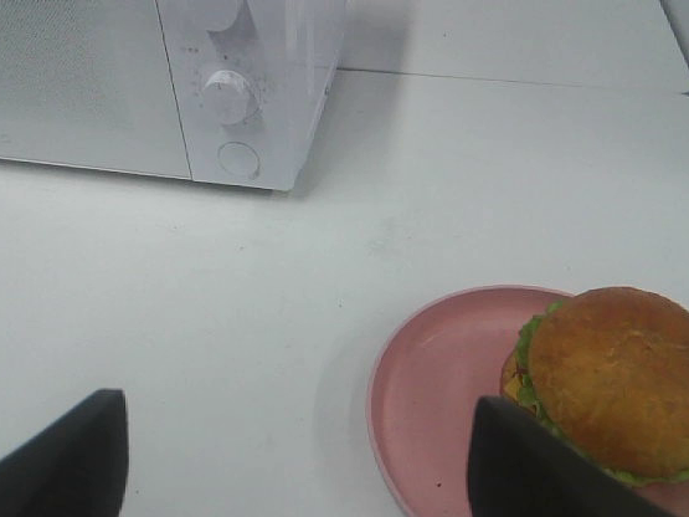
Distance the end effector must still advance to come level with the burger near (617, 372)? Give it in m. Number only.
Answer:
0.169
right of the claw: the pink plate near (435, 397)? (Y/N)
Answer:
Y.
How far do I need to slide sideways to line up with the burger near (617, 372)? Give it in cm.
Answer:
right by 15.9
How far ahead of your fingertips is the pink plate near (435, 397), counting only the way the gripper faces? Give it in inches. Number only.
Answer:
9.7
